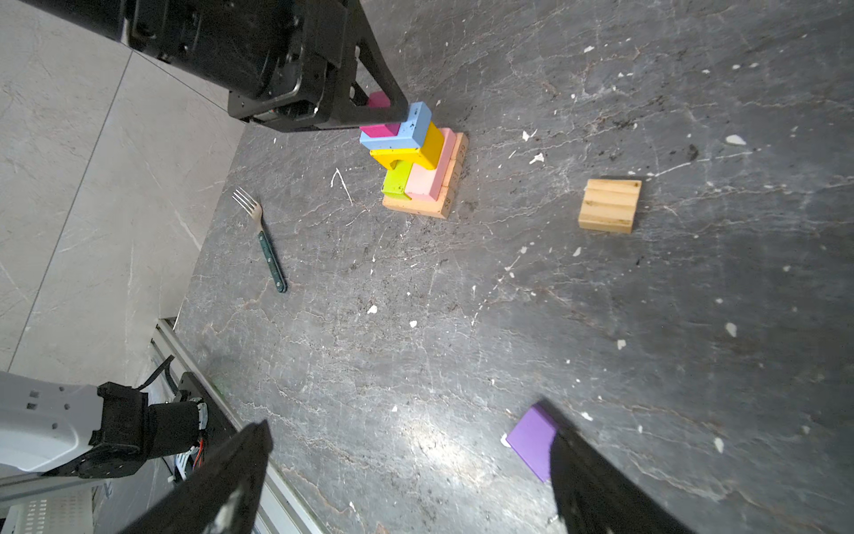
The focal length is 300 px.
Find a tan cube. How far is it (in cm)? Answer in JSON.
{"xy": [608, 206], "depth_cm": 19.4}
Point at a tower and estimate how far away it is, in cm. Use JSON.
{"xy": [432, 152], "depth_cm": 25.3}
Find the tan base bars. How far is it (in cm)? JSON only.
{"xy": [455, 175], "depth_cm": 27.4}
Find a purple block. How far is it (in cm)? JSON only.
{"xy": [532, 439], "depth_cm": 18.8}
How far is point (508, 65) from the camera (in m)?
0.278
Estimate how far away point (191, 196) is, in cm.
63.4
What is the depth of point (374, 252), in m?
0.323
